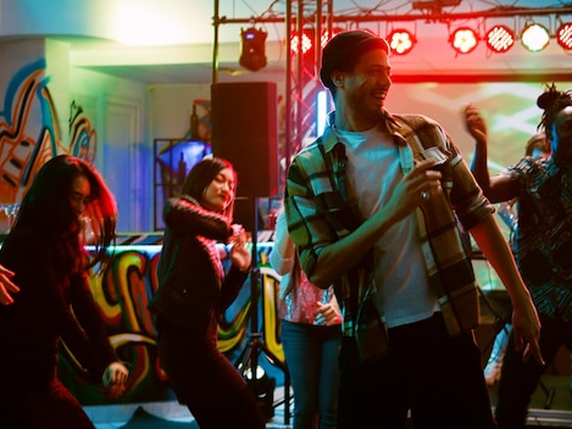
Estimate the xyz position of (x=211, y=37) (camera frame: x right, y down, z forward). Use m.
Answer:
(-0.98, -2.33, 12.61)

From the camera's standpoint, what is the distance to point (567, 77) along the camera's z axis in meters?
9.24

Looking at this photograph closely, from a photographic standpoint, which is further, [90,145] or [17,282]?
[90,145]

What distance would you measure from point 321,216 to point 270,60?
422 inches

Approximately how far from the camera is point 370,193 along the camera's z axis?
2410 millimetres

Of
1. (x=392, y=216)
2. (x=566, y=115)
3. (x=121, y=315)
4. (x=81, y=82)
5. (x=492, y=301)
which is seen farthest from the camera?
(x=81, y=82)

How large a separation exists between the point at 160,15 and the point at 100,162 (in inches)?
104

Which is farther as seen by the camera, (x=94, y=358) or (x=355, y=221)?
(x=94, y=358)

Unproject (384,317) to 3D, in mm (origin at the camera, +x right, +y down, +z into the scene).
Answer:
(244, 254, 2356)

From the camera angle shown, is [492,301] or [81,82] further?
[81,82]

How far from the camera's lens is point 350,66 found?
242cm

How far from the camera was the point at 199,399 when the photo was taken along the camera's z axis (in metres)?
3.92

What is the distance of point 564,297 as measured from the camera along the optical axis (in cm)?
386

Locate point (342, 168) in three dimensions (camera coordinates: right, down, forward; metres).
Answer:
(0.14, -0.12, 2.41)

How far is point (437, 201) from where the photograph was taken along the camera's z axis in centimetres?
237

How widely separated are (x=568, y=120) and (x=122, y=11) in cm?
943

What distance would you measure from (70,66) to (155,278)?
784 cm

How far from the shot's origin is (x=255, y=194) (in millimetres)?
6284

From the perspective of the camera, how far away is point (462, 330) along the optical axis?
231 centimetres

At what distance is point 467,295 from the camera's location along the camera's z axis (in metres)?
2.36

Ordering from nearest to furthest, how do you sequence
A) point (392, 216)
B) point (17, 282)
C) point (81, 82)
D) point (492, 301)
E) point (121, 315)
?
1. point (392, 216)
2. point (17, 282)
3. point (121, 315)
4. point (492, 301)
5. point (81, 82)

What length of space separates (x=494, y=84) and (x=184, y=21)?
414cm

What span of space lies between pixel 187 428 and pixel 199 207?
2284 mm
